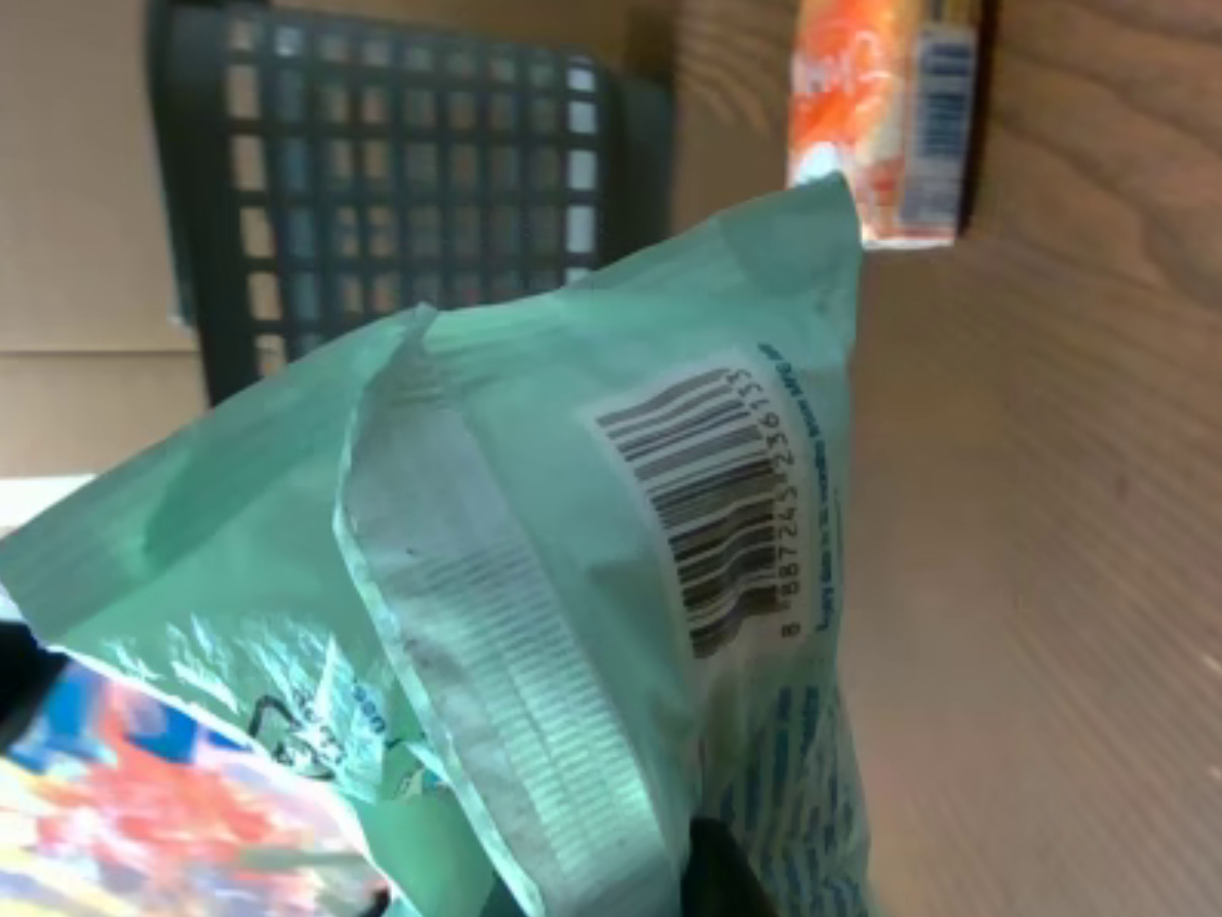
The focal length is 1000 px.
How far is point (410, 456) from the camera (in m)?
0.082
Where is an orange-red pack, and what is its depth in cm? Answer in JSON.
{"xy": [888, 44], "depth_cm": 22.1}
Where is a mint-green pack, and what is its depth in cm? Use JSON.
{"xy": [463, 567], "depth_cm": 8.0}
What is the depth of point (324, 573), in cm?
8.9
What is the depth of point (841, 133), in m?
0.236
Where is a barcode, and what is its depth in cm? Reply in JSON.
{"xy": [703, 438], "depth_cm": 9.4}
